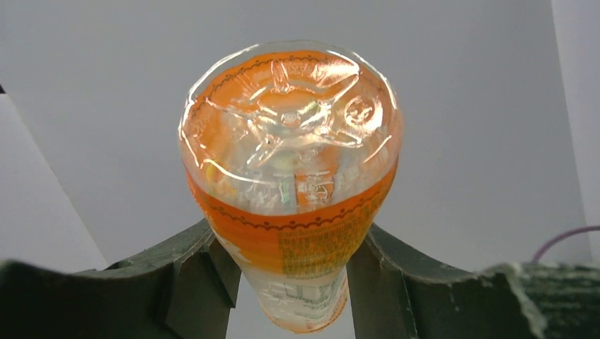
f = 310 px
<question>Estimate depth: the spot at (576,139).
[1] 35.7 cm
[2] 74.6 cm</question>
<answer>2</answer>
<question>If I'm looking through this camera, how far away is the spot at (177,46)?
[1] 109.9 cm
[2] 158.4 cm
[3] 76.2 cm
[4] 52.9 cm</question>
<answer>4</answer>
<question>Now find how far the spot at (417,196) is from the spot at (117,240).
[1] 42.1 cm
[2] 71.6 cm
[3] 14.5 cm
[4] 24.7 cm</question>
<answer>2</answer>
<question>What depth does the camera see the spot at (417,196) at?
[1] 123.0 cm
[2] 48.2 cm
[3] 196.5 cm
[4] 77.0 cm</question>
<answer>4</answer>
<question>I need to know which is nearer the camera, the spot at (112,46) or the spot at (464,231).
[1] the spot at (464,231)
[2] the spot at (112,46)</question>
<answer>2</answer>
<question>How far do you reckon the spot at (576,139) is from the spot at (122,144)?
[1] 103.8 cm
[2] 217.6 cm</question>
<answer>1</answer>
<question>Quick one: depth of the spot at (122,144)?
[1] 60.0 cm
[2] 33.3 cm</question>
<answer>1</answer>
<question>how far away is the spot at (117,240) from the camera in this shot
[1] 21.9 cm
[2] 68.9 cm
[3] 38.9 cm</question>
<answer>2</answer>
